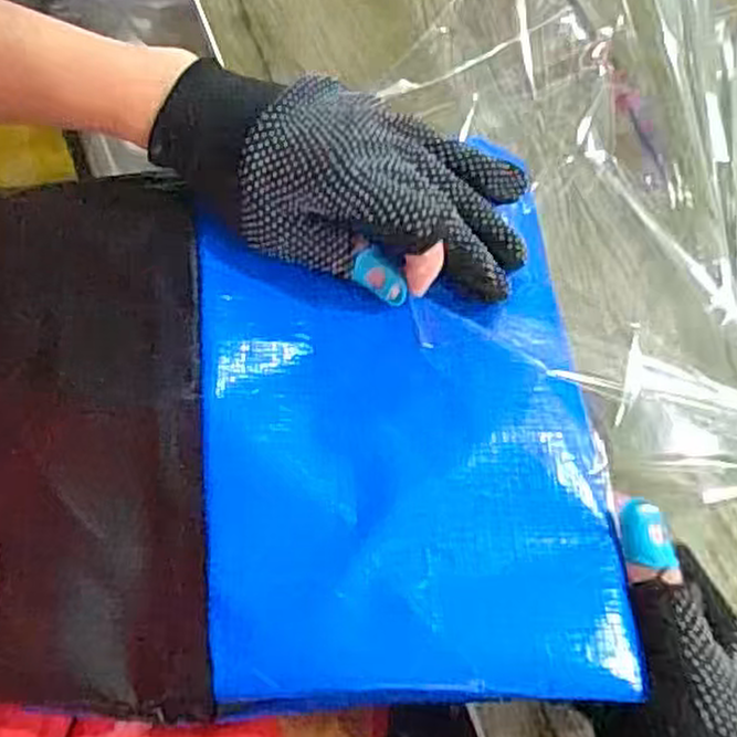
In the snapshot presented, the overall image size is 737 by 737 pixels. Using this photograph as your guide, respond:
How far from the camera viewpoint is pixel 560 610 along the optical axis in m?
0.341

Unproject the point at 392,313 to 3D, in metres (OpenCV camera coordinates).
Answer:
(0.008, -0.026, 0.360)

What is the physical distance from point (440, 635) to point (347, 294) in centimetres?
13.9

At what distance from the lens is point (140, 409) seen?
1.106 feet

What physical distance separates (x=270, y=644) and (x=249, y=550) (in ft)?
0.112

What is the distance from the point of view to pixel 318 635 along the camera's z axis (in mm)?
326

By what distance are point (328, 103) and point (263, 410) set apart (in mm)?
131

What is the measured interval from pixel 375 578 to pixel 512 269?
14.4cm

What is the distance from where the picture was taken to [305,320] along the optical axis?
357 mm

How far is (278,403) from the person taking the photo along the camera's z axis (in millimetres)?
343

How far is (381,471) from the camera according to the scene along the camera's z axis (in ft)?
1.141

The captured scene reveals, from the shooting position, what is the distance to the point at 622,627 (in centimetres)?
34.1

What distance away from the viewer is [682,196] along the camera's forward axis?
475 millimetres

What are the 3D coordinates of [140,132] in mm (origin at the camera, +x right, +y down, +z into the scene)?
(-101, -104, 342)

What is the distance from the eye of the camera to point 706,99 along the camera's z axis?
47.0 cm

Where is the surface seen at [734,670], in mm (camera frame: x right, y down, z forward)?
(131, 107, 339)
